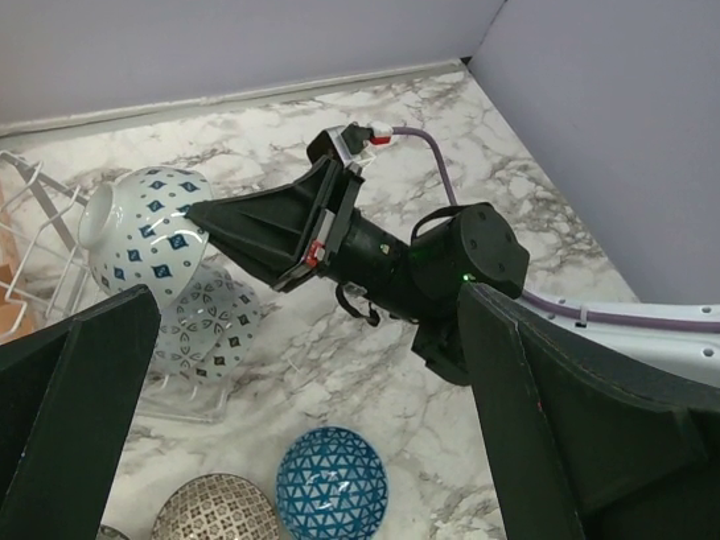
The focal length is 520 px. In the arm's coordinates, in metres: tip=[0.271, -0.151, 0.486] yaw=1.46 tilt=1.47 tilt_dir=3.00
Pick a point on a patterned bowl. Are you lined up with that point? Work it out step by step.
Patterned bowl: pixel (332, 474)
Where the gripper would land if lowered vertically: (210, 485)
Error right in the image ≈ 0.113 m
Error up in the image ≈ 0.013 m
Image right, in the arm's axes = (cos(yaw), sin(yaw)) = (cos(1.46), sin(1.46)) = (0.111, 0.994)
Image up, in the arm's axes = (-sin(yaw), cos(yaw)) = (-0.994, 0.111)
Move = error right · image right + error up · image up = 0.113 · (0.111, 0.994) + 0.013 · (-0.994, 0.111) = (0.000, 0.114) m
New position = tip + move = (0.271, -0.151) + (0.000, 0.114) = (0.271, -0.037) m
Distance to move = √(0.000² + 0.114²) = 0.114 m
Lined up (within 0.02 m)? 0.114 ≥ 0.02, so no
